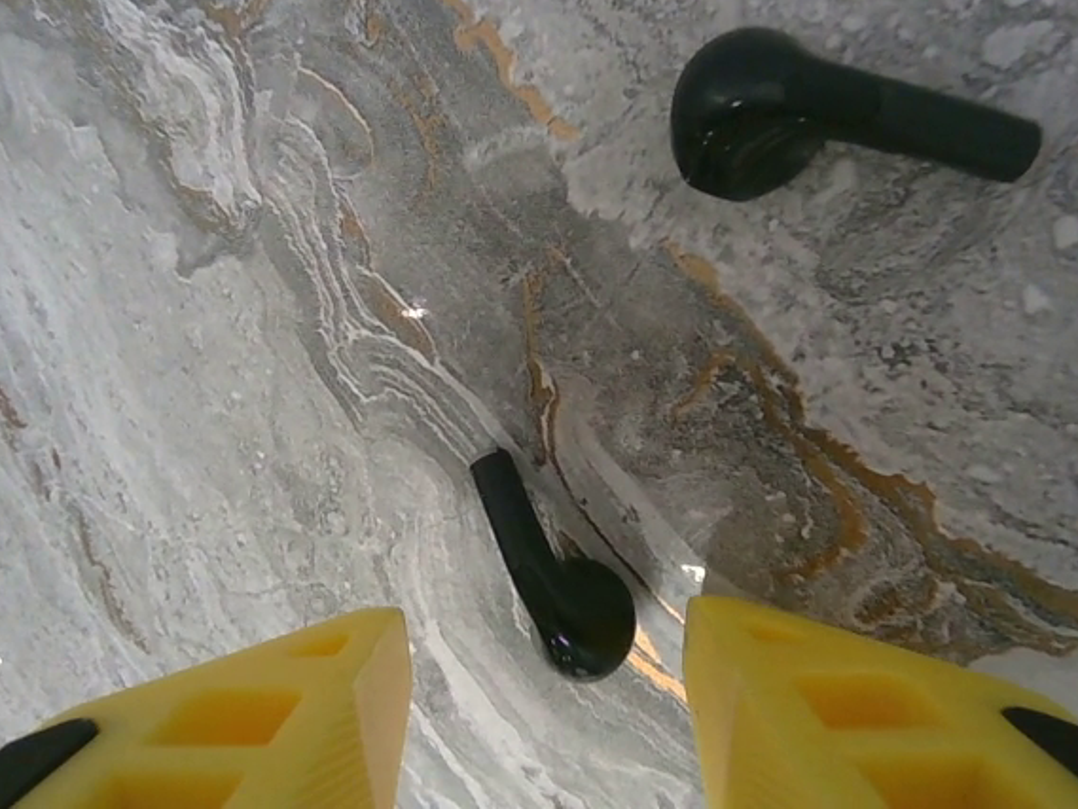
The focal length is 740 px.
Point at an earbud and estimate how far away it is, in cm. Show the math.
Location: (578, 605)
Edge pixels: (501, 449), (612, 671)
Size in the image = √((612 − 501)² + (671 − 449)²) = 248 px
Actual size ≈ 3.2 cm
Depth = focal length × actual size ÷ size in the image = 740 × 3.2 ÷ 248 = 9.5 cm
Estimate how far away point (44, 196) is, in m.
0.131
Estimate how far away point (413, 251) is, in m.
0.101
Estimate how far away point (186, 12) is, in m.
0.107
